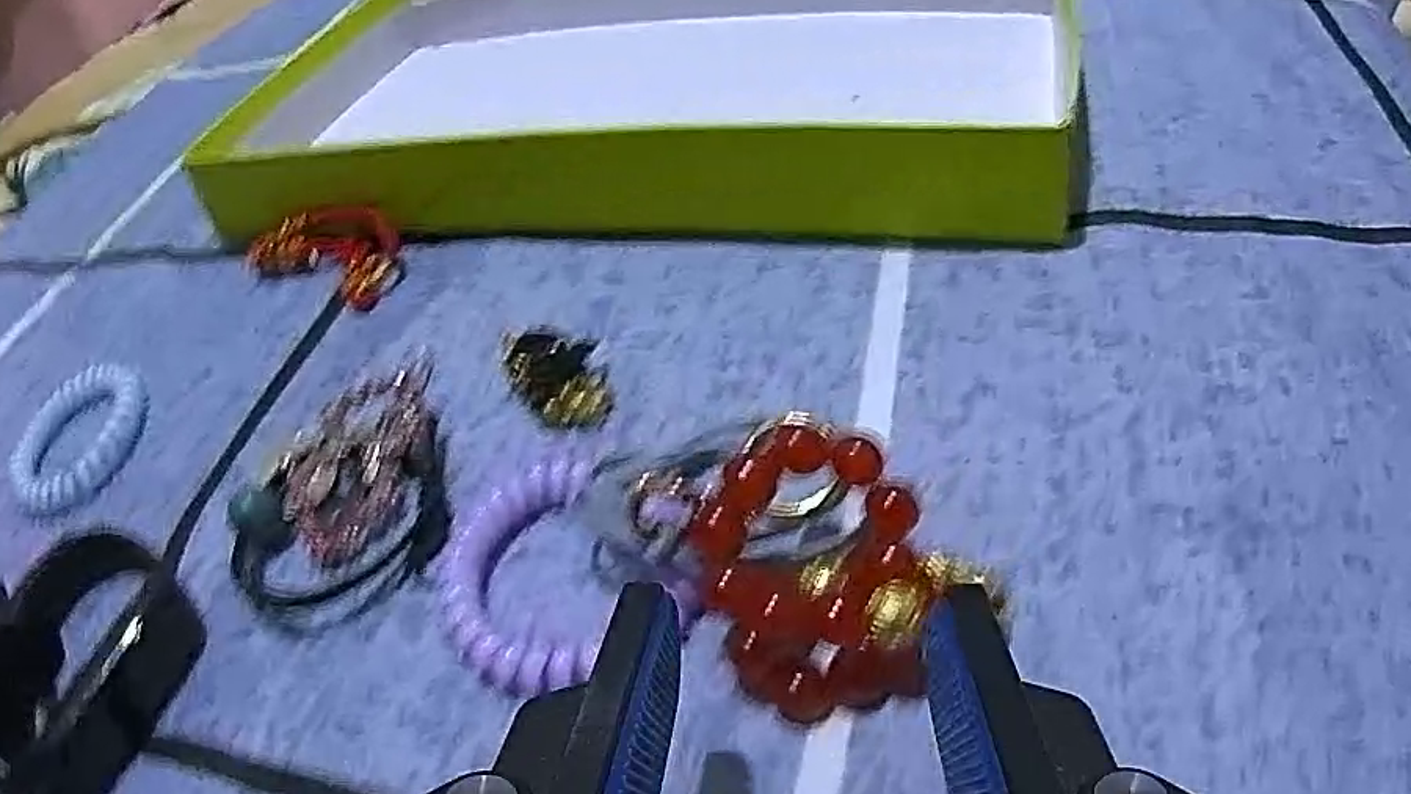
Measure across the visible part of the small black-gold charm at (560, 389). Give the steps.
Actual size ≈ 2.3 cm
Endpoints: (541, 329), (573, 429)
Apparent size = √((573 - 541)² + (429 - 329)²) = 105 px
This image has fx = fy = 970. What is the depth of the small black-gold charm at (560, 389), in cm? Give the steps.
Distance from the camera = focal length · actual size / apparent size = 970 · 2.3 / 105 = 21.2 cm
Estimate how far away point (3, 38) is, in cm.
84.0
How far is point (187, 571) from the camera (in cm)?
18.4
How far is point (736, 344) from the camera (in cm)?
21.7
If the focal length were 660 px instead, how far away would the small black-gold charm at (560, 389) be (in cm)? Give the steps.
Distance from the camera = focal length · actual size / apparent size = 660 · 2.3 / 105 = 14.5 cm
